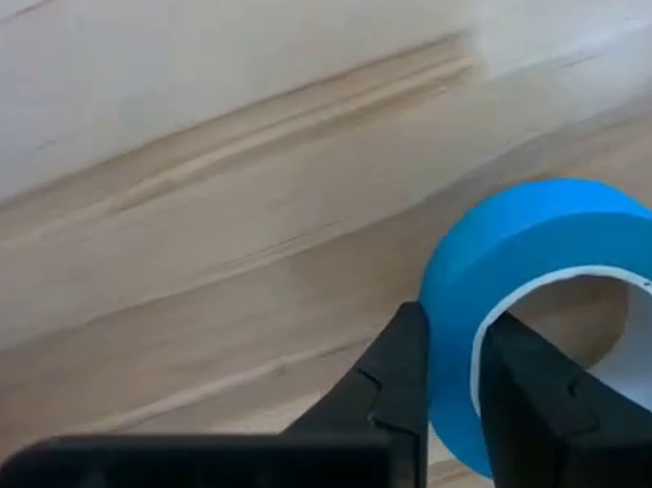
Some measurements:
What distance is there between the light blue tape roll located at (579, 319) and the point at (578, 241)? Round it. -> 4 centimeters
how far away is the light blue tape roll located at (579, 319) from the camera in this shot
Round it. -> 12 centimeters
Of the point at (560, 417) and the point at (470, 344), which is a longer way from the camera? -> the point at (470, 344)
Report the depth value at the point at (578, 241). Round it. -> 9 centimeters
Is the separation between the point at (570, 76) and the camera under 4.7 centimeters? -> nope
